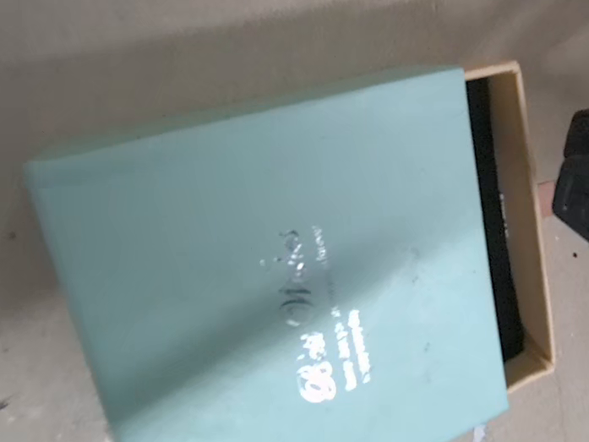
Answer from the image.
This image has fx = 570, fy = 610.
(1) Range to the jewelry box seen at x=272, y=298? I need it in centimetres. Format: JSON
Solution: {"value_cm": 12.9}
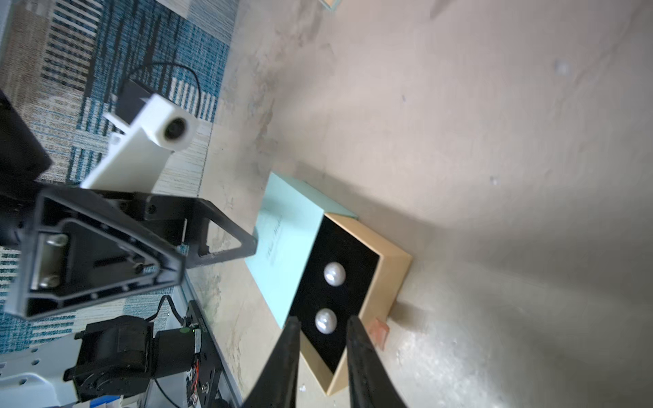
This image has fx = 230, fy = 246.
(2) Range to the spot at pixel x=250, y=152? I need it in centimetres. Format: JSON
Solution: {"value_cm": 37.2}
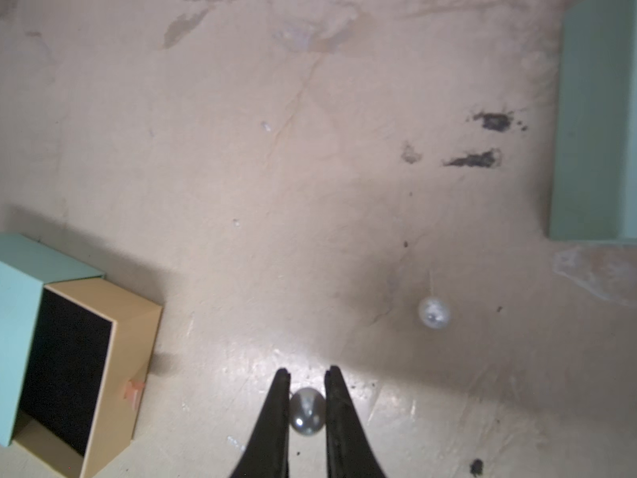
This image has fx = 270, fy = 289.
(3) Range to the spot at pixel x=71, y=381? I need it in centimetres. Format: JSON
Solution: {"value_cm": 14.9}
